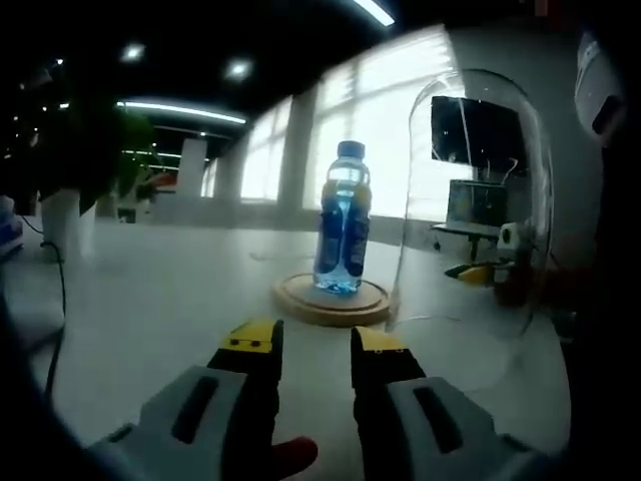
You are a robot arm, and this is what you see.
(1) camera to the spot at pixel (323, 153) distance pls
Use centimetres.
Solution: approximately 215.9 centimetres
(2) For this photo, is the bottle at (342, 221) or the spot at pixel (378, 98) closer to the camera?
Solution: the bottle at (342, 221)
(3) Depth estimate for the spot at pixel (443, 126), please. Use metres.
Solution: approximately 0.861 metres
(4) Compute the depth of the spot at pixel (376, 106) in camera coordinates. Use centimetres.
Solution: approximately 163.0 centimetres
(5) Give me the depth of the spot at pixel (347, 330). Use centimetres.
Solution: approximately 23.0 centimetres
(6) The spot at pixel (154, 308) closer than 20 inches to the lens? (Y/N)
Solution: Y
